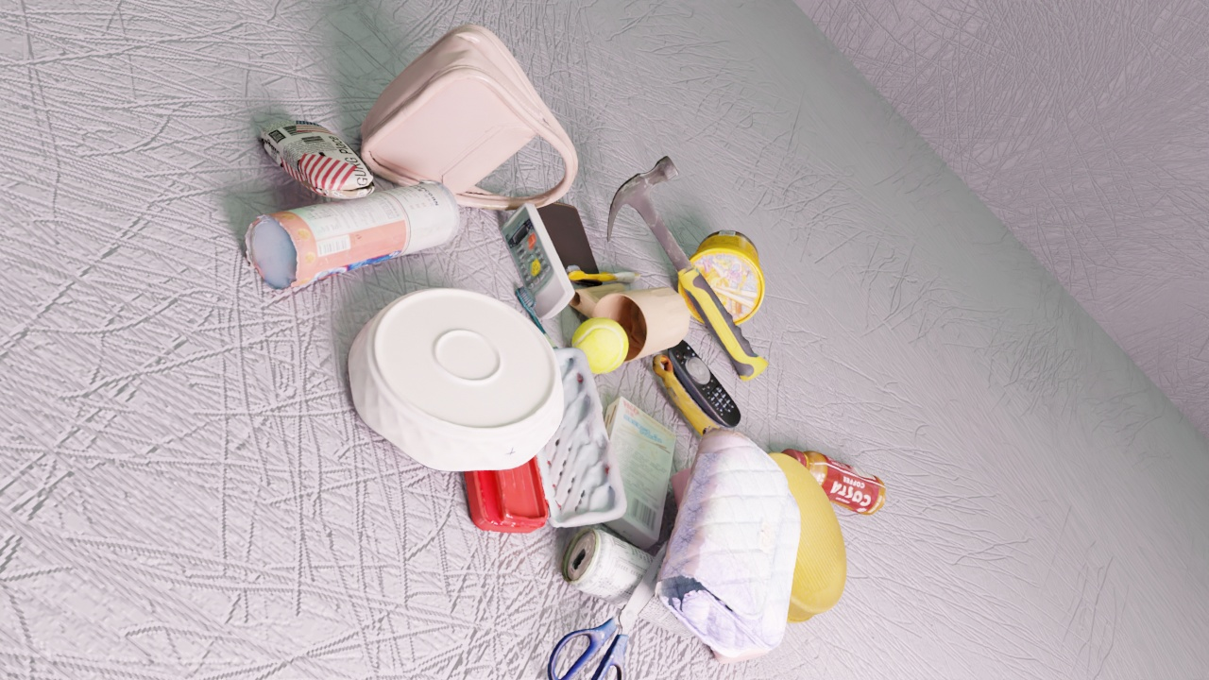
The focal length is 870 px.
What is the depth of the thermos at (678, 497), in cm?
90.1
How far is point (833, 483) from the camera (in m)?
1.13
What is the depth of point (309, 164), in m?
0.82
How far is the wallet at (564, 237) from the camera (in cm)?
110.1
